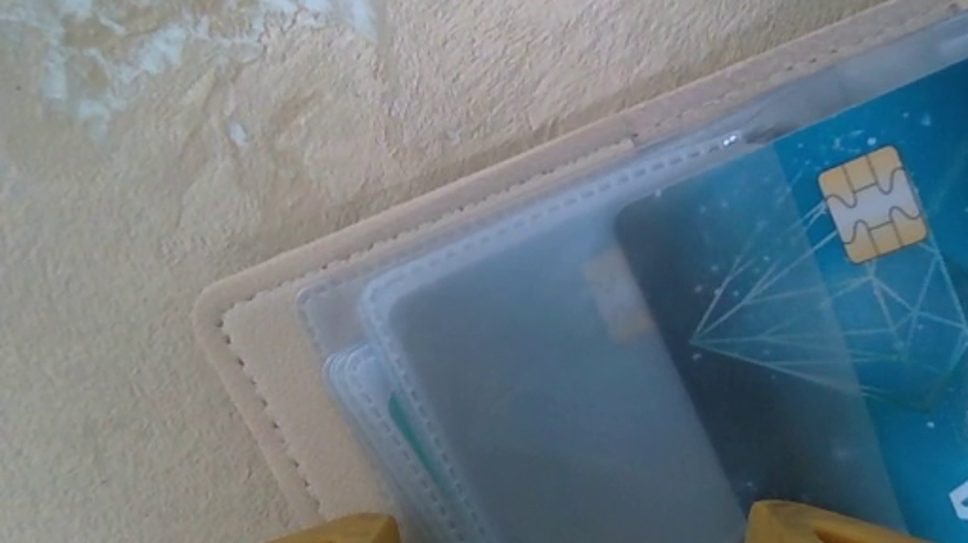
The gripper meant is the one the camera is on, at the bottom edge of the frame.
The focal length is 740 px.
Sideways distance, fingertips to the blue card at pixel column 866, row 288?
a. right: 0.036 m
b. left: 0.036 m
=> a. right: 0.036 m
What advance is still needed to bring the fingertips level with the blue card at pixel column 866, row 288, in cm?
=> 1.1 cm
